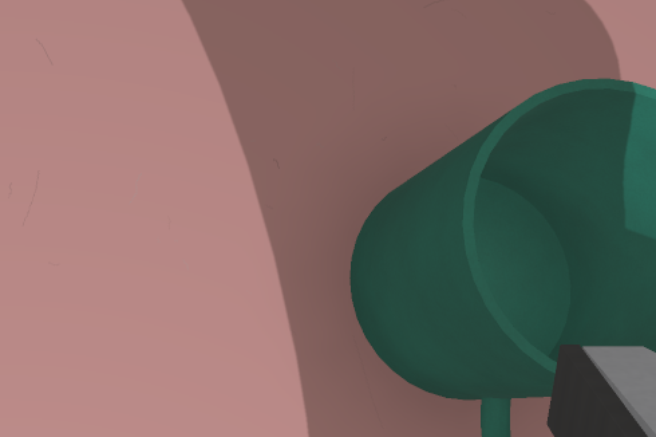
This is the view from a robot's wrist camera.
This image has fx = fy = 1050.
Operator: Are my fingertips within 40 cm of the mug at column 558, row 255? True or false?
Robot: True.
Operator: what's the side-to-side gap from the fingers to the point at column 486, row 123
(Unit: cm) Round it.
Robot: 14 cm to the right.
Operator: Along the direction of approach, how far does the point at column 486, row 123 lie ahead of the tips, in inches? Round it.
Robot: 12 in.
